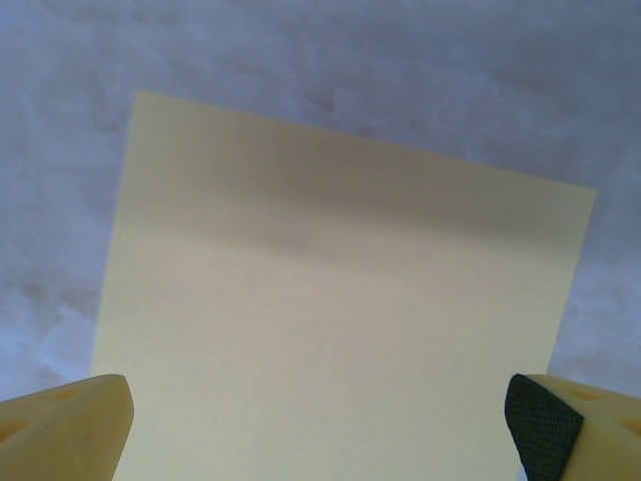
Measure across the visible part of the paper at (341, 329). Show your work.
Actual size ≈ 18.8 cm
Endpoints: (106, 281), (543, 371)
Size in pixels = √((543 - 106)² + (371 - 281)²) = 446 px
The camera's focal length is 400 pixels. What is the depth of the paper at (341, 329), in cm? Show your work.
Distance from the camera = focal length × actual size / size in pixels = 400 × 18.8 / 446 = 16.9 cm
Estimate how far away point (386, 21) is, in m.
0.15
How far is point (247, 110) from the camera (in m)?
0.16
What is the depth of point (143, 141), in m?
0.16
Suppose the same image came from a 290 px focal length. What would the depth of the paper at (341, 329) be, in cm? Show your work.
Distance from the camera = focal length × actual size / size in pixels = 290 × 18.8 / 446 = 12.2 cm
